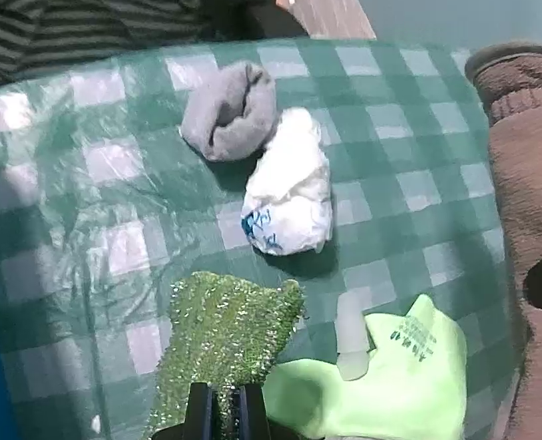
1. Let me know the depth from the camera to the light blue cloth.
no light blue cloth visible
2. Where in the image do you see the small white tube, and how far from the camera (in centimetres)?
x=353, y=340, 24 cm
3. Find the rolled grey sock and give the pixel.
x=234, y=112
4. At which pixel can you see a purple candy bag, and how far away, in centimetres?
can't see any purple candy bag
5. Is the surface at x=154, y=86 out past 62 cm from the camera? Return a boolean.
false
